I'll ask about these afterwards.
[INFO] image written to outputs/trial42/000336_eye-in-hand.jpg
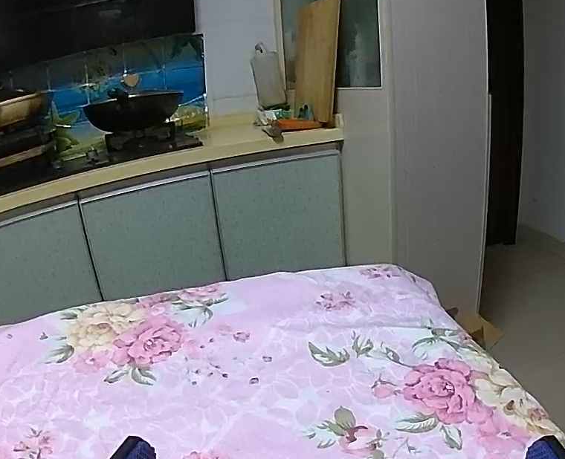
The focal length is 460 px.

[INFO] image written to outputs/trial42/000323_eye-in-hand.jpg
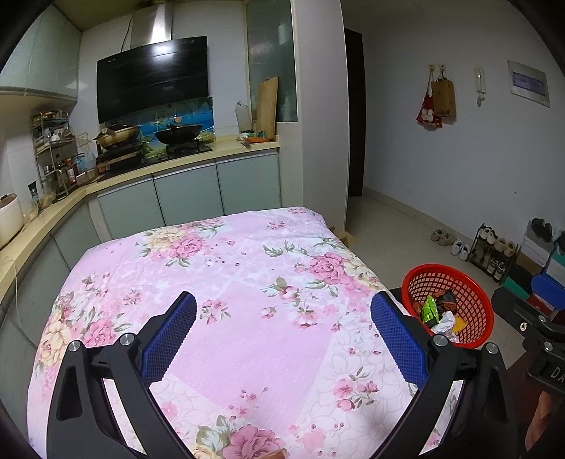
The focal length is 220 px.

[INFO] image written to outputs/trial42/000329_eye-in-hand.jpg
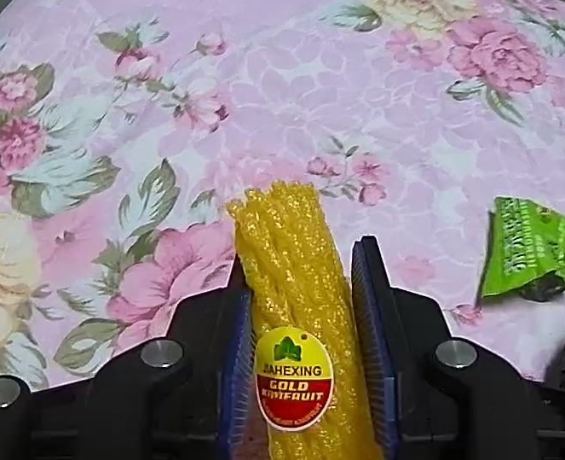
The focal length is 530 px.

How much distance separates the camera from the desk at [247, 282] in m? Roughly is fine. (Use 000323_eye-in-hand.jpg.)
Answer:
0.3
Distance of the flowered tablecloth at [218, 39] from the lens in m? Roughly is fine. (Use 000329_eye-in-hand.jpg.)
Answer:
0.3
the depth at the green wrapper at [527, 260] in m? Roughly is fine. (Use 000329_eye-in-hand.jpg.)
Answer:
0.2
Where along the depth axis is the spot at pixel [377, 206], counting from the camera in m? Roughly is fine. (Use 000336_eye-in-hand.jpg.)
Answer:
1.2
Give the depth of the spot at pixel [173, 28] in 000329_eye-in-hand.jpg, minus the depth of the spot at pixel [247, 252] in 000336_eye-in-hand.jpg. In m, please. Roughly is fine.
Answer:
-1.0
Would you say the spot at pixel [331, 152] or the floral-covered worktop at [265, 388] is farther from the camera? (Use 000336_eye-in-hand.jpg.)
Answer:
spot at pixel [331, 152]
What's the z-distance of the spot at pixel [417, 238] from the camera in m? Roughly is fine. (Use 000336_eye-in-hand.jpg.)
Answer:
1.2
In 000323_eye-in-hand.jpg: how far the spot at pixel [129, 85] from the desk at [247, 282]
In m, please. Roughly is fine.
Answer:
1.6
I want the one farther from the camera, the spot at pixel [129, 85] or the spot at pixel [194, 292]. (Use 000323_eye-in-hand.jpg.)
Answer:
spot at pixel [129, 85]
